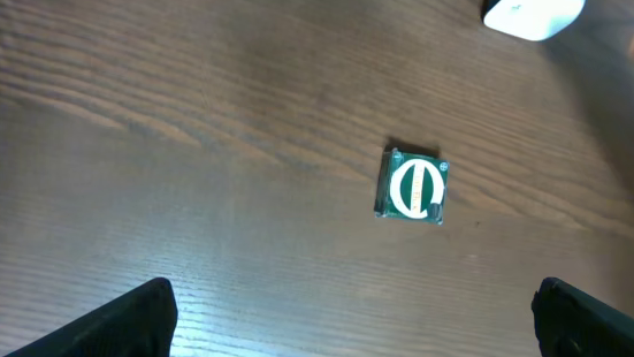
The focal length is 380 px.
Looking at the dark green ointment box, how wide is it (inches)? Answer in JSON.
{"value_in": 2.6}
Quick one: depth of the dark green ointment box (inches)? Answer in JSON.
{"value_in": 14.2}
